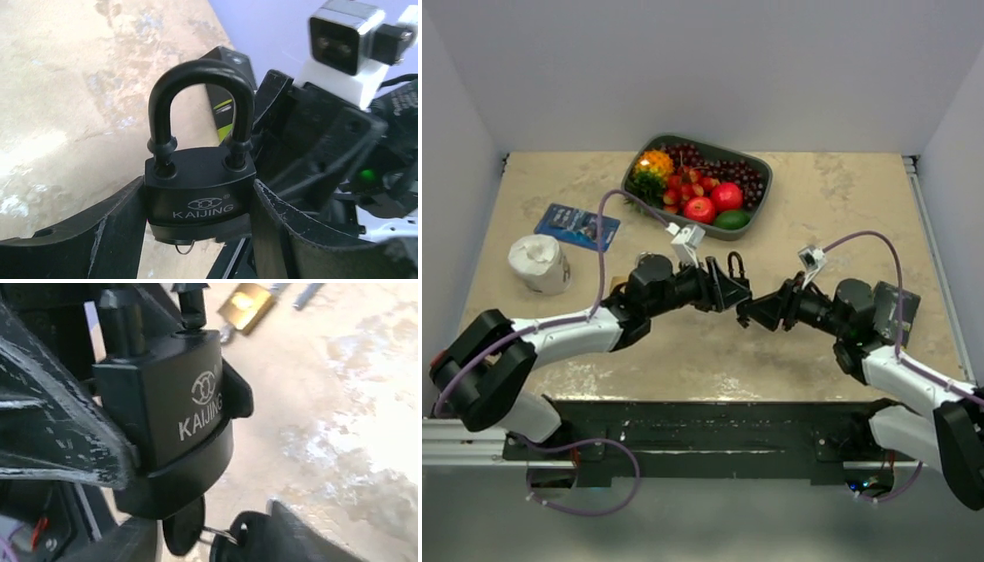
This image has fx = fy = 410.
**How far is the brass padlock at column 244, row 304 from the end of the gripper fingers? Tell me briefly.**
I'd put it at 31.5 centimetres.

**How far is the black-headed key at column 184, row 523 from the end of the gripper fingers? Tell me briefly.**
I'd put it at 1.1 centimetres.

